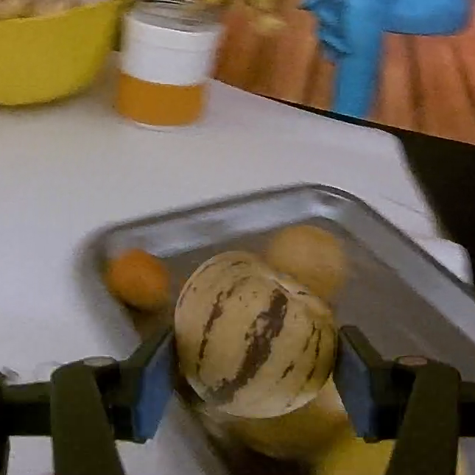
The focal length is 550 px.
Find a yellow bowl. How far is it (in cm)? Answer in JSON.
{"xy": [43, 59], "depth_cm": 39.6}
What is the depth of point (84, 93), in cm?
49.5
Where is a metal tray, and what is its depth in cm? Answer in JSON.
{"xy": [399, 294], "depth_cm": 32.6}
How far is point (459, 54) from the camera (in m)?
0.794
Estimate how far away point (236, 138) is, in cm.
48.3
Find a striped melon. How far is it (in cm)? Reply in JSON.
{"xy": [256, 341], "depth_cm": 12.8}
